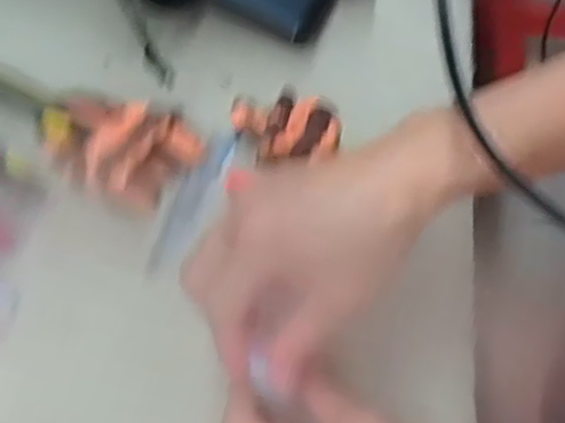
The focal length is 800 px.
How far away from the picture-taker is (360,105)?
48.7 centimetres

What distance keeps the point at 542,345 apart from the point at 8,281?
1.188ft

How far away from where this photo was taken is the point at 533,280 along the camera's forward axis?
583 millimetres

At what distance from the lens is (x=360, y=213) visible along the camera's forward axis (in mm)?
329

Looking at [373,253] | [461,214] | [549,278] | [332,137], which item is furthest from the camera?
[549,278]

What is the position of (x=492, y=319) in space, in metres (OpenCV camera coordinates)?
(0.157, 0.081, 0.589)

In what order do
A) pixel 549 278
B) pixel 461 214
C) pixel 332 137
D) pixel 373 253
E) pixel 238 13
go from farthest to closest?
pixel 549 278 > pixel 238 13 > pixel 332 137 > pixel 461 214 > pixel 373 253

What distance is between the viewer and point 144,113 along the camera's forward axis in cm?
46.8

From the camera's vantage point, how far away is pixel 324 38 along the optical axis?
1.657ft

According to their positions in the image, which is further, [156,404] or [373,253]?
[156,404]

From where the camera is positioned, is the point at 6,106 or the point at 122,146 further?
the point at 6,106

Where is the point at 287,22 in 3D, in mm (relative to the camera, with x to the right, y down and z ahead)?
(4, -121, 508)

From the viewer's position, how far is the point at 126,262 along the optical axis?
0.473 meters

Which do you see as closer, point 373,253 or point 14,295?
point 373,253

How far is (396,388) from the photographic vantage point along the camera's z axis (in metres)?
0.414

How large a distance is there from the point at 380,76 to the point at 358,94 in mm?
18

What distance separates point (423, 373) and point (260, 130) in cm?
17.1

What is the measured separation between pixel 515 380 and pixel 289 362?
11.22 inches

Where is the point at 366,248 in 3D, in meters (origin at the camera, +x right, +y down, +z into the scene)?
(0.035, 0.015, 0.329)

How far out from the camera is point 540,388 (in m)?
0.573

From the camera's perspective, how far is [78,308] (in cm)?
46.9

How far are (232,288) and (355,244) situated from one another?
0.179 feet

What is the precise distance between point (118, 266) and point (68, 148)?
79 millimetres
